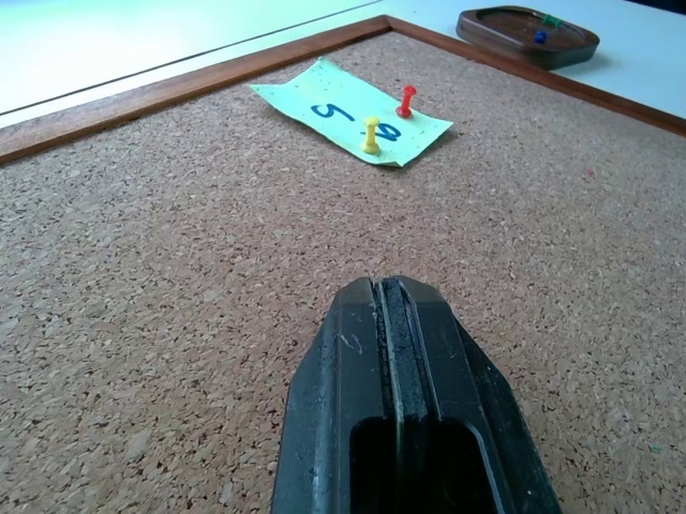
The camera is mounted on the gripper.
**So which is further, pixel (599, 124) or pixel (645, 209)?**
pixel (599, 124)

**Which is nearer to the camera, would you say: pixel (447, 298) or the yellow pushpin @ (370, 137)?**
pixel (447, 298)

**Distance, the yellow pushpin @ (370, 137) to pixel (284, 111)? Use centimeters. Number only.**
4.3

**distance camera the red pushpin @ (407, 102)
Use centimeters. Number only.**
18.8

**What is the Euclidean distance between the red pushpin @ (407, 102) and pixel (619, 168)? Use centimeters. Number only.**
9.9

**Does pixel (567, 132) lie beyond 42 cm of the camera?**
No

